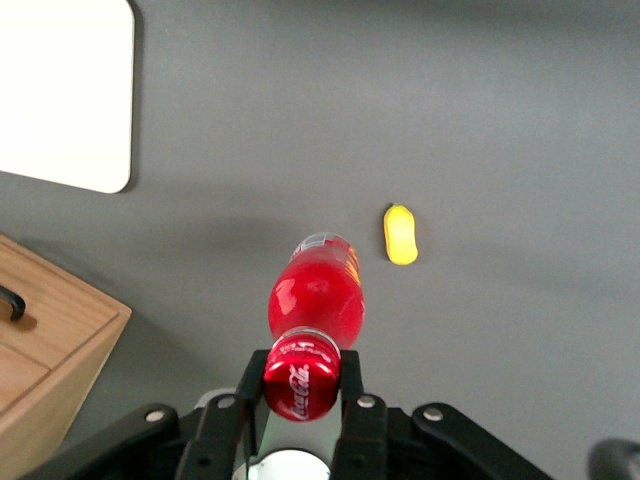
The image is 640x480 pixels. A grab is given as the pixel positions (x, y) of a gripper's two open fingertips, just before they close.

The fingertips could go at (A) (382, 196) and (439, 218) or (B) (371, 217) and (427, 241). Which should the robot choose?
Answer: B

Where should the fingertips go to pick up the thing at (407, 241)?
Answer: [[377, 235], [419, 230]]

